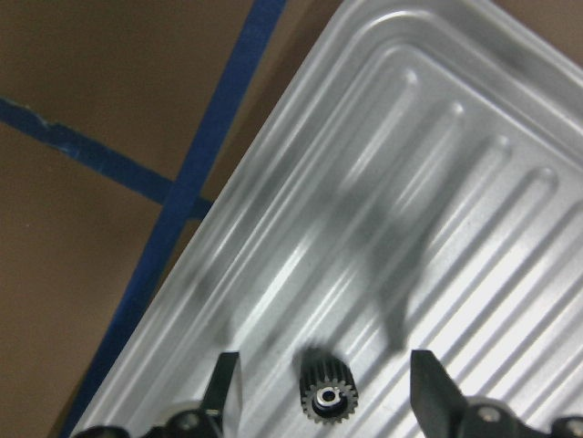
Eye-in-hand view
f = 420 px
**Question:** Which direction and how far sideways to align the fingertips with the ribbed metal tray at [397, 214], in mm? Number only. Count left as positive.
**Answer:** -25

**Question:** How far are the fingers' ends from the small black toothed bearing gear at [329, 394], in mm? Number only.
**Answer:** 8

